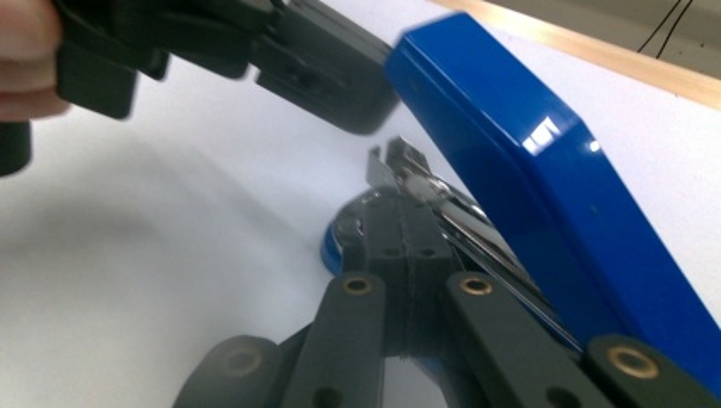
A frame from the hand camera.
Query: I'm trying to figure out if pixel <485, 114> or the metal staple rail located at <463, 225> is closer to the camera. Which?
Result: pixel <485, 114>
Query: What's the z-distance of pixel <201, 213> from the camera?
Result: 15.5 cm
Query: Depth of pixel <403, 153> from the viewer?
Result: 12.0 cm
